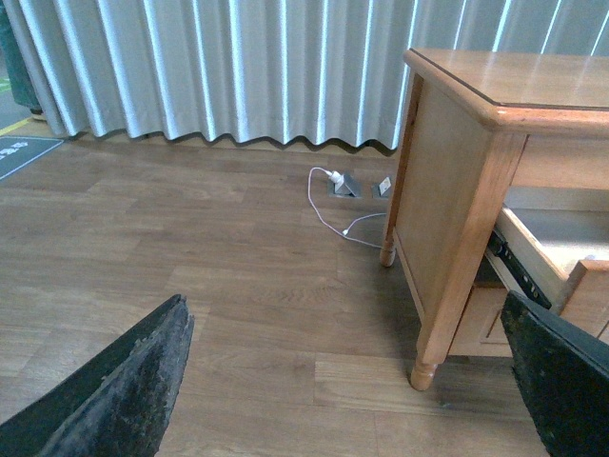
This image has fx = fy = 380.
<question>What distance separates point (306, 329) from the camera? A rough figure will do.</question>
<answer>Roughly 82 centimetres from the viewpoint.</answer>
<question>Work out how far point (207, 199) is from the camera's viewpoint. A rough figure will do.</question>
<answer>Looks like 130 centimetres.</answer>
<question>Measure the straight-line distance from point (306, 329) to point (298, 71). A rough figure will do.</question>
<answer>Around 109 centimetres.</answer>
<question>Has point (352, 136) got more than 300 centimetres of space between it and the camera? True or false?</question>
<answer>False.</answer>
